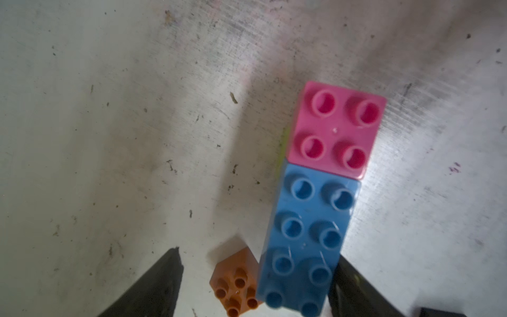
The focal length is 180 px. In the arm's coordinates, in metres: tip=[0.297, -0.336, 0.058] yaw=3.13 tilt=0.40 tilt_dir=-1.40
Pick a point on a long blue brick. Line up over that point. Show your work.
Long blue brick: pixel (309, 233)
Spot straight below the gripper: (256, 222)
Error right in the image ≈ 0.027 m
Error up in the image ≈ 0.021 m (measured parallel to the ground, though from here the point appears below the landing spot)
Image right, in the arm's axes = (cos(yaw), sin(yaw)) = (cos(3.13), sin(3.13)) = (-1.000, 0.012)
Image up, in the arm's axes = (-sin(yaw), cos(yaw)) = (-0.012, -1.000)
Move = error right · image right + error up · image up = 0.027 · (-1.000, 0.012) + 0.021 · (-0.012, -1.000) = (-0.027, -0.021) m
Goal = tip + move = (0.297, -0.336) + (-0.027, -0.021) = (0.270, -0.357) m
Distance to move = √((-0.027)² + (-0.021)²) = 0.034 m
Lined up before the move (within 0.02 m)? 0.034 ≥ 0.02, so no
